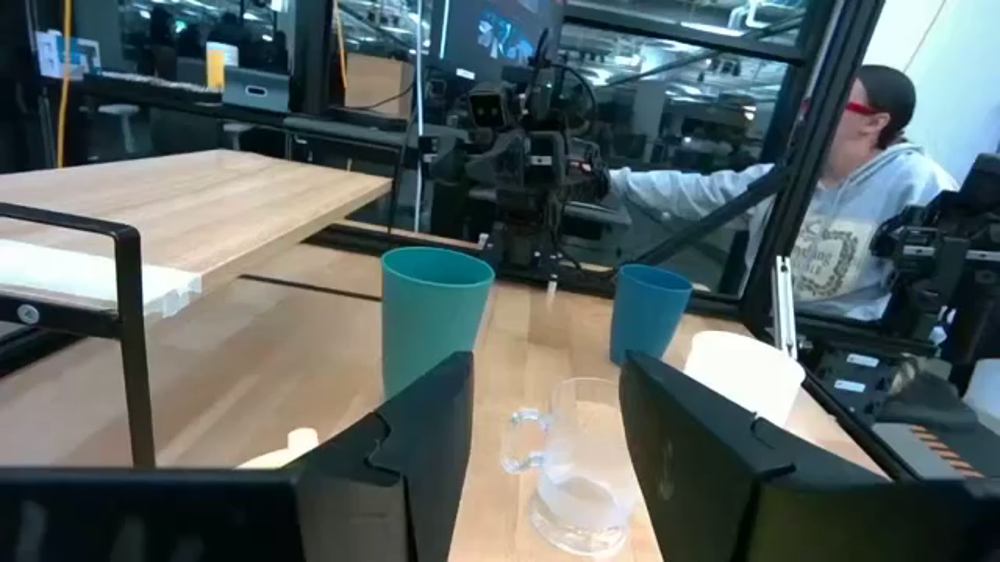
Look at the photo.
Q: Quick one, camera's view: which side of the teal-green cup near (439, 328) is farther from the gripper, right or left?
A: Left
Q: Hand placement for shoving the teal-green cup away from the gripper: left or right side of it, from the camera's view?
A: Right
